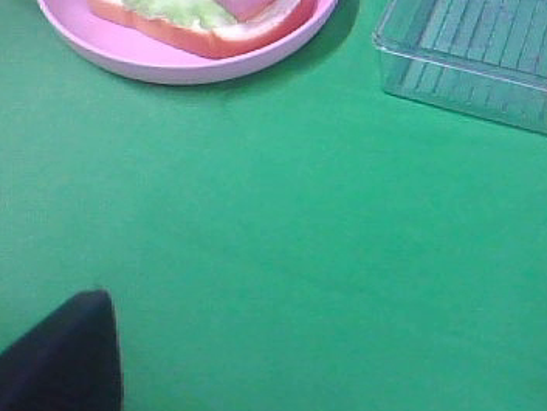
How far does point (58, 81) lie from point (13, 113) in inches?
1.33

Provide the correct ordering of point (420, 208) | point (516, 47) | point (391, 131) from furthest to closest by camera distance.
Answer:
point (516, 47) > point (391, 131) > point (420, 208)

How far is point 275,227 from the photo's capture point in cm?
41.8

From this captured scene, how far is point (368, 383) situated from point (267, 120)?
17.0 centimetres

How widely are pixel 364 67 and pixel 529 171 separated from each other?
12.3cm

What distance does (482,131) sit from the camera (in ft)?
1.462

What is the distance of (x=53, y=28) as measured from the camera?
20.28 inches

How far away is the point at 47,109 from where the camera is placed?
1.565 ft

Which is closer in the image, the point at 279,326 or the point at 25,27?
the point at 279,326

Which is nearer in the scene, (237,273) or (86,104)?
(237,273)

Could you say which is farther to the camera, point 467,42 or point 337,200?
point 467,42

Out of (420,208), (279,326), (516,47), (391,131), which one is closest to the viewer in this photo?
(279,326)

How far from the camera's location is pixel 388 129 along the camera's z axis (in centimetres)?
45.1

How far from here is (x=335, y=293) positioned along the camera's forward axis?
0.393 metres

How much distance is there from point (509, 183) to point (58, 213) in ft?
0.812

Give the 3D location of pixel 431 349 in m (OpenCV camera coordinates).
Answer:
(0.075, 0.068, 0.373)

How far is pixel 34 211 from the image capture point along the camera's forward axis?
43.6 centimetres

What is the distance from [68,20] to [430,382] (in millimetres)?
316

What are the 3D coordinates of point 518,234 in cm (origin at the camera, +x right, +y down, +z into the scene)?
(12.9, 1.6, 40.4)

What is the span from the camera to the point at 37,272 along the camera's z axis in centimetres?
41.4

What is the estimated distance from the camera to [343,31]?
1.642 feet

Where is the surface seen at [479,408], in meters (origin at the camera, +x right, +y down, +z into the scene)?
(0.093, 0.091, 0.356)

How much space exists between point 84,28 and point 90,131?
0.267ft
